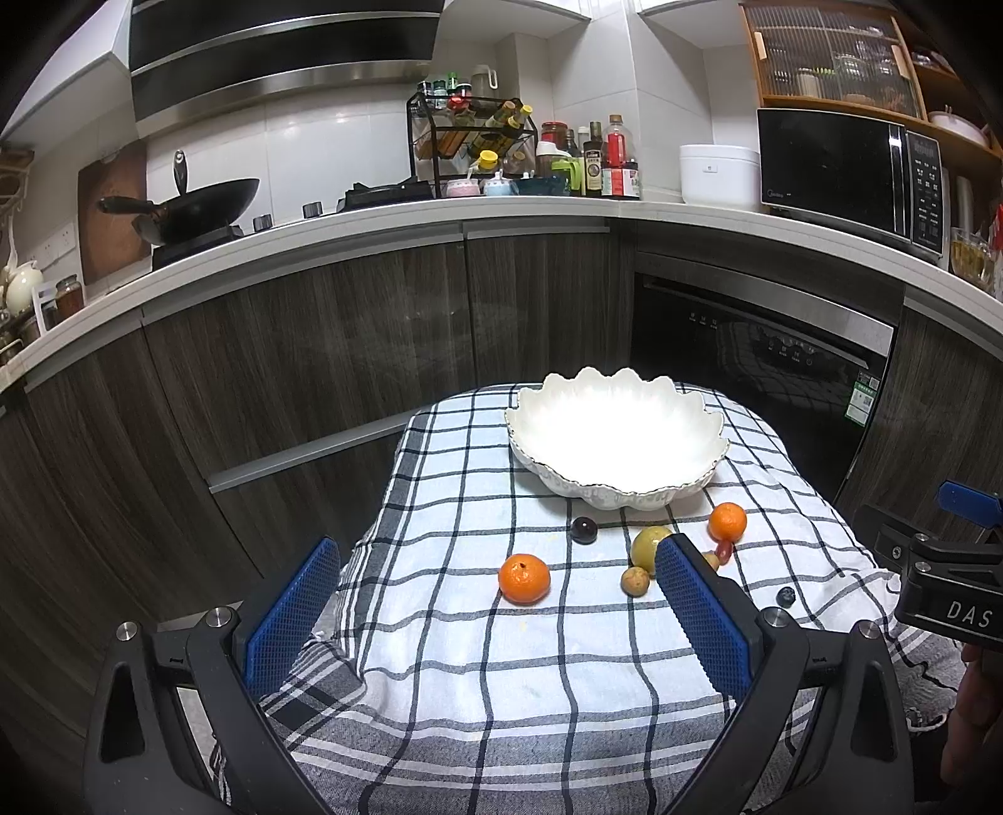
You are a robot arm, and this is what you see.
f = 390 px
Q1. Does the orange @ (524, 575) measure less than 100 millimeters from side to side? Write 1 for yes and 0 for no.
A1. 1

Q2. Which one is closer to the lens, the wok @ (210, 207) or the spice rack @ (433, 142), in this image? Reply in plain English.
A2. Checking the wok @ (210, 207) against the spice rack @ (433, 142), the one with less depth is the wok.

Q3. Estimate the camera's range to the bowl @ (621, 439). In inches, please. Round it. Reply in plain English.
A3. The bowl @ (621, 439) sits 21 inches from the camera.

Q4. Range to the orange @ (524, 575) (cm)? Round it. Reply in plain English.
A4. From the viewpoint of this photo, the orange @ (524, 575) is 31 centimeters away.

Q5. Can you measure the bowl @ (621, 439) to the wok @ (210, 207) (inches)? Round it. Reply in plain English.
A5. The distance from the bowl @ (621, 439) to the wok @ (210, 207) is 34 inches.

